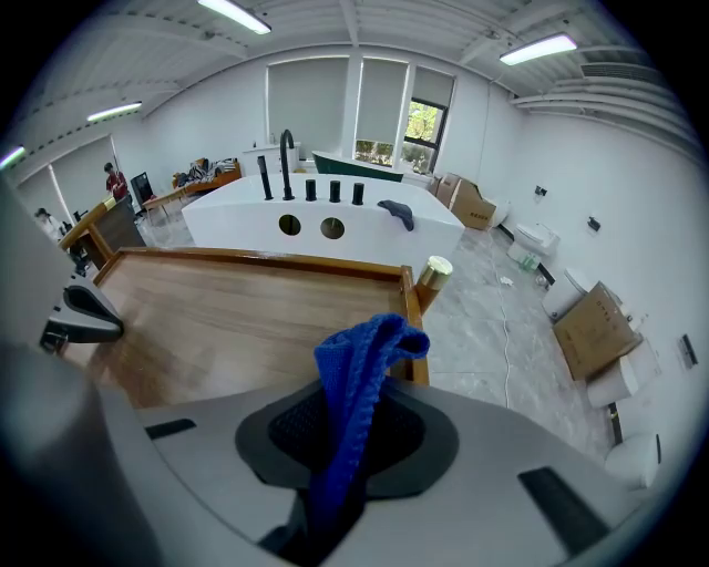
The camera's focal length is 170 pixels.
Work out how far the point at (x=331, y=308) is from the blue cloth at (x=361, y=371). Measure in metres. Leave out the unit.
0.091
Depth of the point at (x=429, y=173) from the viewer, in metres? Leave out the unit.
2.999
What's the depth of the blue cloth at (x=361, y=371) in this frame, in metres? Leave out the unit.
0.076
Any idea how far the point at (x=408, y=196) is from the point at (x=257, y=343), in metres? Leave out the unit.
1.036
